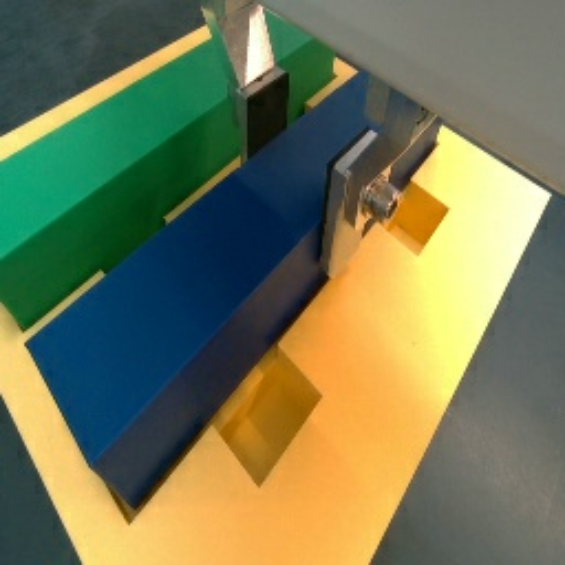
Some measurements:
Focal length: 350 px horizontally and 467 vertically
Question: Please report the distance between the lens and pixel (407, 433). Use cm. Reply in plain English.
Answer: Roughly 12.0 centimeters from the viewpoint.

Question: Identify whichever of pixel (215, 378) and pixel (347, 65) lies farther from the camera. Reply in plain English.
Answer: Pixel (347, 65) is more distant.

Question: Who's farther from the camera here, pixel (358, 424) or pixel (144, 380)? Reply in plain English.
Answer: It's pixel (358, 424).

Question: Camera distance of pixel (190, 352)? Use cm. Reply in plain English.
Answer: It's roughly 9.5 centimeters from the lens.

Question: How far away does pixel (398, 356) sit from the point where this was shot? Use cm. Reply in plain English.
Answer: It's roughly 13.4 centimeters from the lens.

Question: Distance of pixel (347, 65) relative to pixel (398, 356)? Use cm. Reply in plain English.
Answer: About 16.3 centimeters apart.

